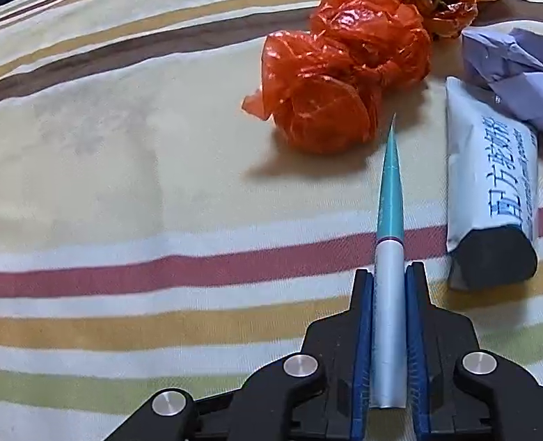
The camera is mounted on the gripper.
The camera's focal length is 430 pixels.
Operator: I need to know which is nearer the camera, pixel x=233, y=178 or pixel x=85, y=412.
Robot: pixel x=85, y=412
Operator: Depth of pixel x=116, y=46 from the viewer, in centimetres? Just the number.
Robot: 23.6
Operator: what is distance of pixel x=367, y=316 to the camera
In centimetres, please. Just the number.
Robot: 9.9
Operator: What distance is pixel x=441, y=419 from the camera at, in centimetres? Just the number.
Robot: 6.5
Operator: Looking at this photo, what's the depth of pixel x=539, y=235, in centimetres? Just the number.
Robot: 12.4
